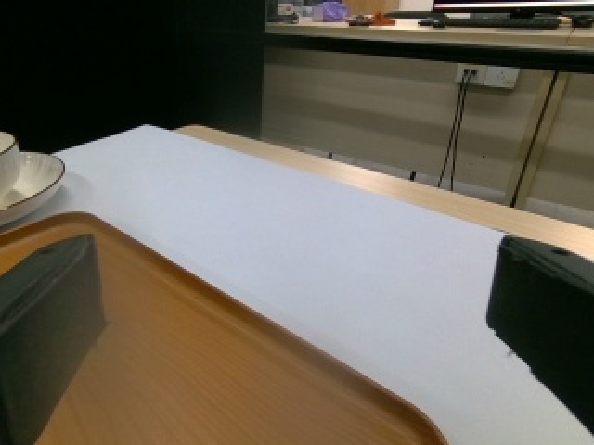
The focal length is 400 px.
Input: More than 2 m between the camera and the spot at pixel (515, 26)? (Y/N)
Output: N
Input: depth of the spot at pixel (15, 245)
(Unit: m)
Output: 0.335 m.
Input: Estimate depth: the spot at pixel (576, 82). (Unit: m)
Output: I'd estimate 1.230 m.
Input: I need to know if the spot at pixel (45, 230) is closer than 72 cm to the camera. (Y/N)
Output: Y
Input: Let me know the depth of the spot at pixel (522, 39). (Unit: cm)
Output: Maybe 114.6 cm.
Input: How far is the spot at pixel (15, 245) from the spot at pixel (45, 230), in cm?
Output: 2.8 cm
